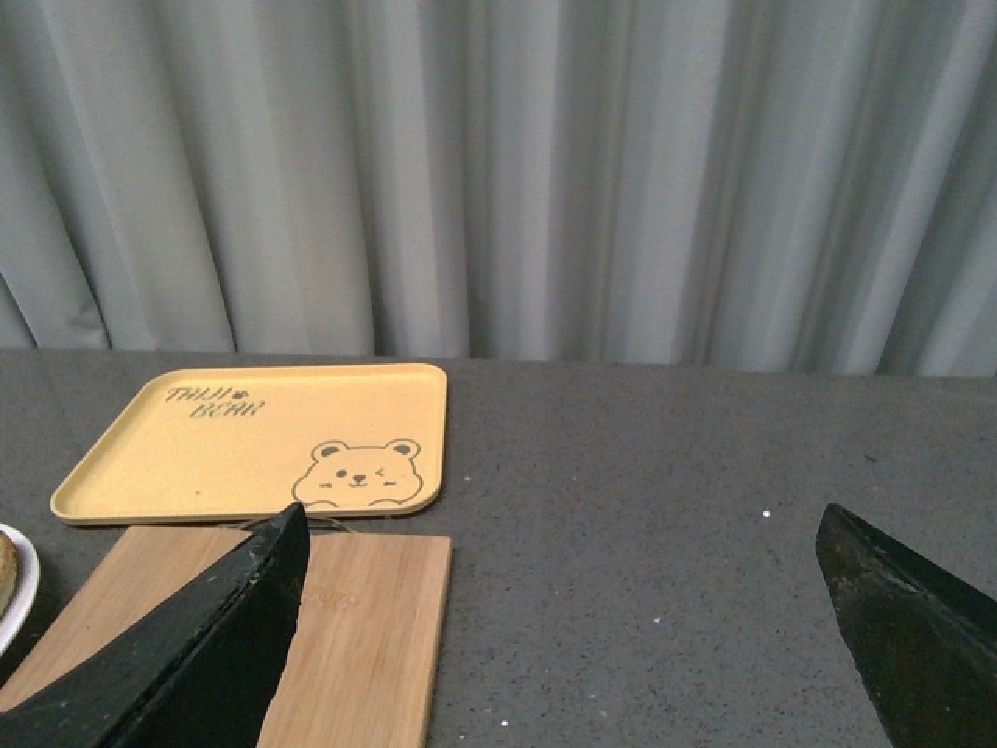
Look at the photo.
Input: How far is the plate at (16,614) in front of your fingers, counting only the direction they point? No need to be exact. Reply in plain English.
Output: The remaining forward travel before the fingers are even with the plate at (16,614) is 180 millimeters.
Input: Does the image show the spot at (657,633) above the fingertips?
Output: No.
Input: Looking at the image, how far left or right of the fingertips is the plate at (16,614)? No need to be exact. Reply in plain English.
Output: Relative to the jaws, the side-to-side position of the plate at (16,614) is 307 millimeters to the left.
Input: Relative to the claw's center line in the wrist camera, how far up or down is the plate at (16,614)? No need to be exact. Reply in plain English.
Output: The vertical component of the plate at (16,614)'s offset from the gripper axis, in the wrist image, is 246 millimeters down.
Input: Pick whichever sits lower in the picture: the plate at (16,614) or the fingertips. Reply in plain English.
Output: The plate at (16,614) is lower in the picture.
